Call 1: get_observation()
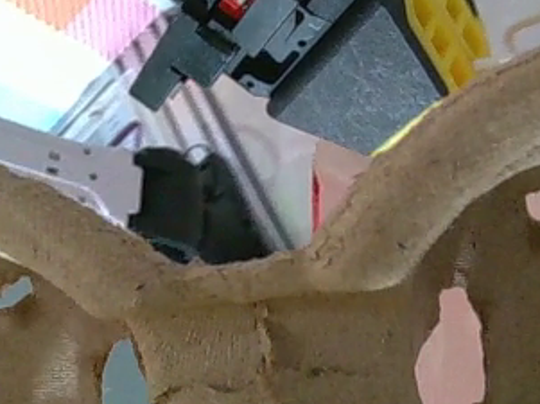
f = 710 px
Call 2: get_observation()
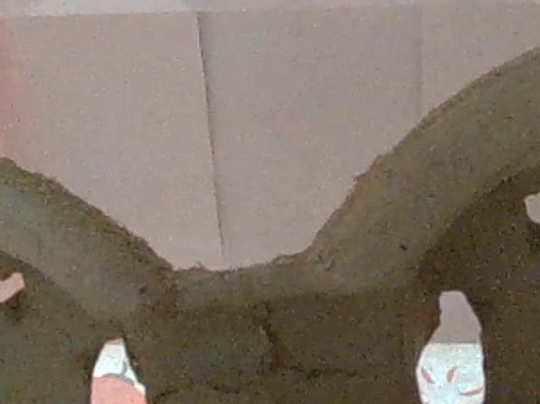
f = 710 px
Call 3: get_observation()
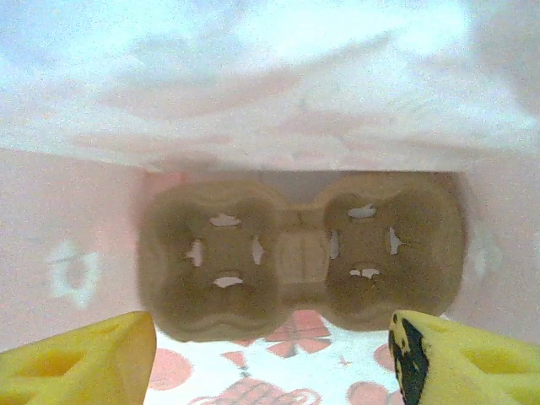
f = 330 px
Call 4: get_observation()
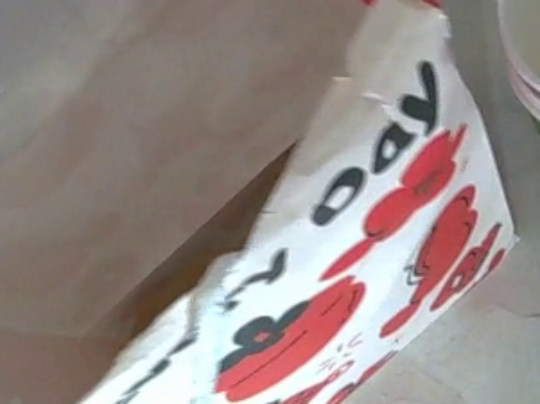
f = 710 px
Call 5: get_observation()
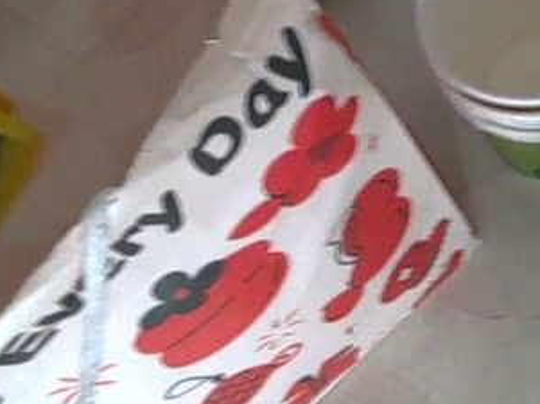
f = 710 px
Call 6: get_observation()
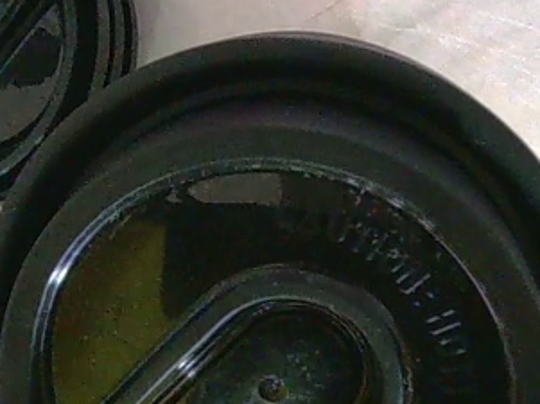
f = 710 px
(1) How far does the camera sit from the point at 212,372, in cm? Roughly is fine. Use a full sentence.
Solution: The point at 212,372 lies at roughly 9 centimetres from the camera.
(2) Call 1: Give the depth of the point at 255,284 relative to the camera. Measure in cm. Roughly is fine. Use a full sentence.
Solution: Along the camera's viewing axis, the point at 255,284 is 7 centimetres out.
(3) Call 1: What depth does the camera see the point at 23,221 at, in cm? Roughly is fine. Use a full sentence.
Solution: The z-distance from the camera to the point at 23,221 is 7 centimetres.
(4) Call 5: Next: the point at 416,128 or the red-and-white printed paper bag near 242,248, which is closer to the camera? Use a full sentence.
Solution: Of the point at 416,128 and the red-and-white printed paper bag near 242,248, the lower depth value goes to the red-and-white printed paper bag near 242,248.
